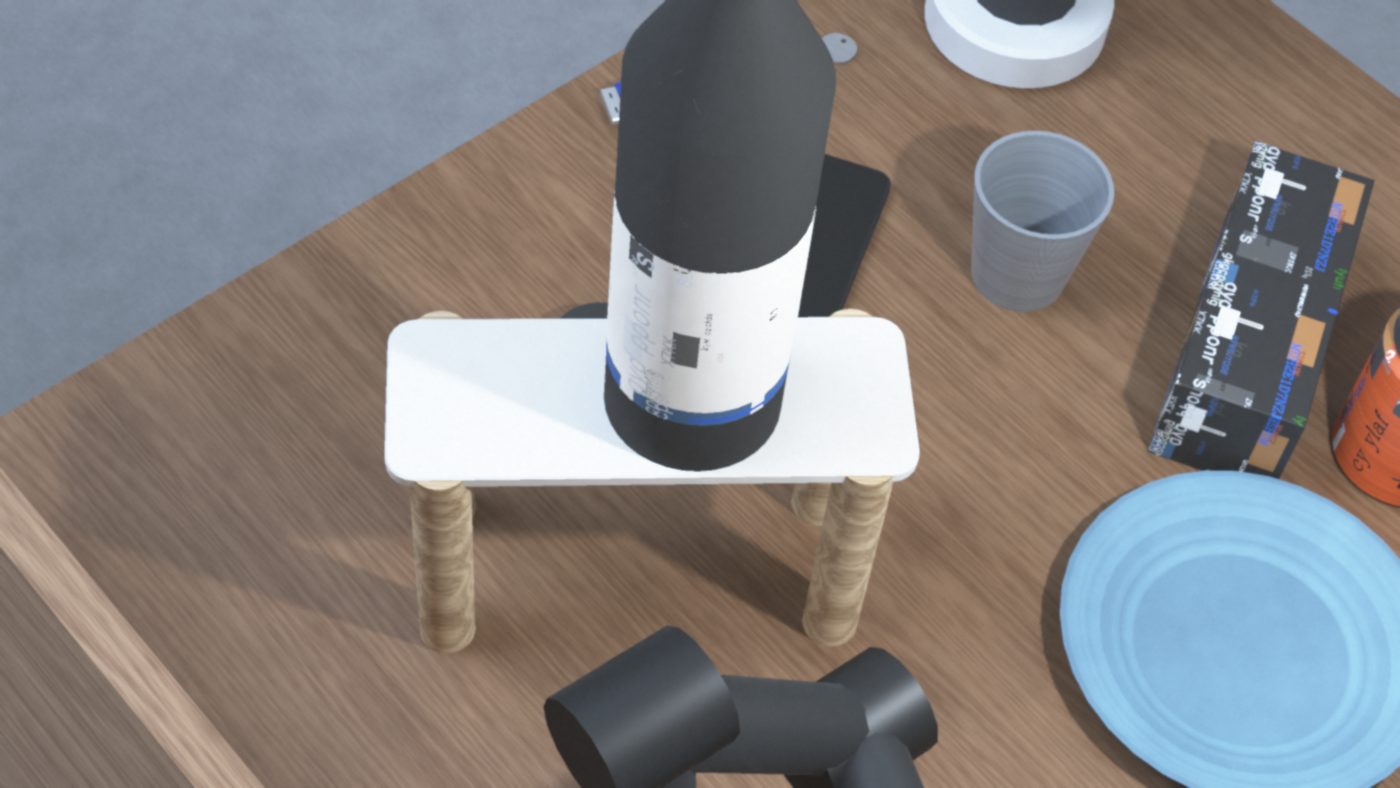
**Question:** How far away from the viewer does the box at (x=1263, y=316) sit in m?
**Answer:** 1.29 meters

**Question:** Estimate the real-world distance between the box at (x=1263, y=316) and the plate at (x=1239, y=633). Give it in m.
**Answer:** 0.18 meters

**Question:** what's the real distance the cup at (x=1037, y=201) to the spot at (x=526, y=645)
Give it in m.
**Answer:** 0.42 meters

